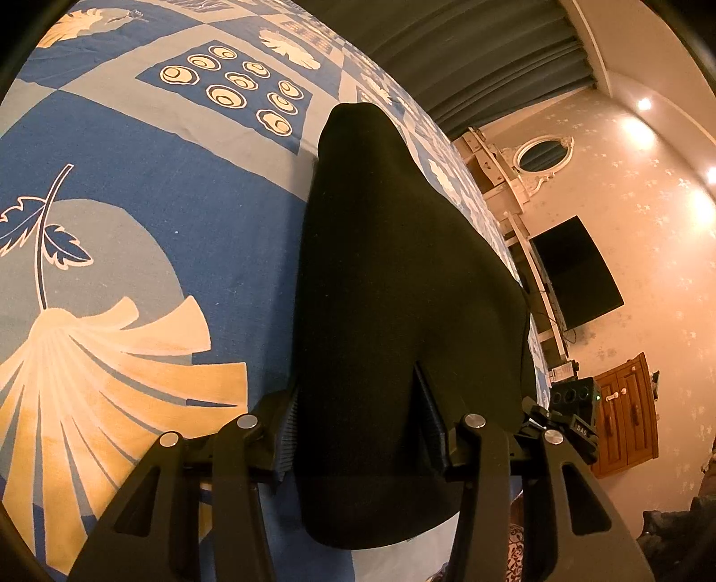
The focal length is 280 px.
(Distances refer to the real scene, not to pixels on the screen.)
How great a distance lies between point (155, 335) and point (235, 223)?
0.067 m

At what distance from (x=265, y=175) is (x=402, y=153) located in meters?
0.091

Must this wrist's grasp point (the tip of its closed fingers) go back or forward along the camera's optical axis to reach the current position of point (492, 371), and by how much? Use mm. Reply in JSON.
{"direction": "forward", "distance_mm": 41}

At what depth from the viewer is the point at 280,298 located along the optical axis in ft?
0.398

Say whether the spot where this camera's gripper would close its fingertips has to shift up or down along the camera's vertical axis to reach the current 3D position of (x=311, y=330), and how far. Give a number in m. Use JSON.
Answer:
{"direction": "up", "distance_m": 0.023}

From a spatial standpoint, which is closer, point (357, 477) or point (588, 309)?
point (357, 477)

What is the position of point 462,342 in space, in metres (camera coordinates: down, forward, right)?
(0.025, 0.145, 0.059)

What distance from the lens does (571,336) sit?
5.351ft

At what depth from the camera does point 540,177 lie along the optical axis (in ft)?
7.075

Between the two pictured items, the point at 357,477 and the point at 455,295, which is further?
the point at 455,295

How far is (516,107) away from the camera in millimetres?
2239

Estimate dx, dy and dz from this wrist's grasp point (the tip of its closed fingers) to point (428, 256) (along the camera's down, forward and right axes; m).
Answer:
(-0.057, 0.008, 0.038)

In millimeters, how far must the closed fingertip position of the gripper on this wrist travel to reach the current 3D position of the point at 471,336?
76

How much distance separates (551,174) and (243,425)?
3142 mm

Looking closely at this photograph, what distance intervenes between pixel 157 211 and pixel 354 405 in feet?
0.363

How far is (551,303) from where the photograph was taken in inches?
65.85

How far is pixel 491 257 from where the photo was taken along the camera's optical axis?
0.214 meters

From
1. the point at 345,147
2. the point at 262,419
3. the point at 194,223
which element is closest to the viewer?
the point at 262,419

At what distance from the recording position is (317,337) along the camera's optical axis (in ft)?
0.332

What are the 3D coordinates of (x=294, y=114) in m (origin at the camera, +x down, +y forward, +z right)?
(-0.175, 0.214, -0.060)

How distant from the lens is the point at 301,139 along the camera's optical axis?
0.655 feet

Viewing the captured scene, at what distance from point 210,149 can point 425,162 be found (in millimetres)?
548

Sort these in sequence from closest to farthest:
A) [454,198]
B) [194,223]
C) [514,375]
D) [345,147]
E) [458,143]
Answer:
[194,223], [345,147], [514,375], [454,198], [458,143]

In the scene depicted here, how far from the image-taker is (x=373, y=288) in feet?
0.360

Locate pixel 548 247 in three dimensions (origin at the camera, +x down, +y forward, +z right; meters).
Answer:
(-0.420, 1.838, 1.584)

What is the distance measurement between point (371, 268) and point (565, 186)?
2.968 m

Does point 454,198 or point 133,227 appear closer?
point 133,227
